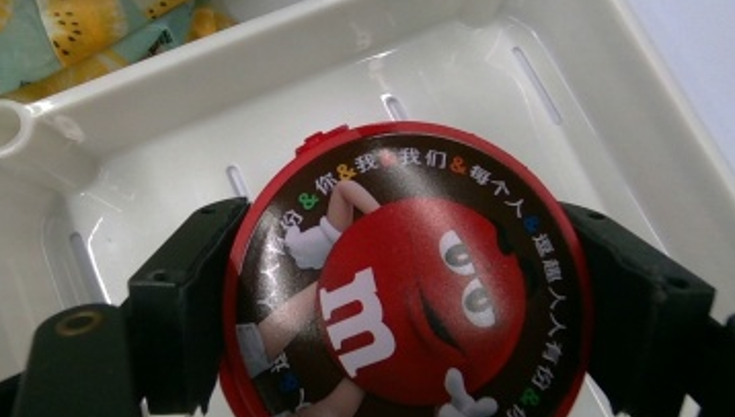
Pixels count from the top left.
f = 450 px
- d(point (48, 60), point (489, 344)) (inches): 5.3
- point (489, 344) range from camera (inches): 2.8
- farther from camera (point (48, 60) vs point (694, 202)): point (694, 202)
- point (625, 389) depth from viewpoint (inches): 2.8
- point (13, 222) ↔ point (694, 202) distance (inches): 8.4
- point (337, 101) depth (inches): 6.5
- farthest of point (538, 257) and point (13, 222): point (13, 222)
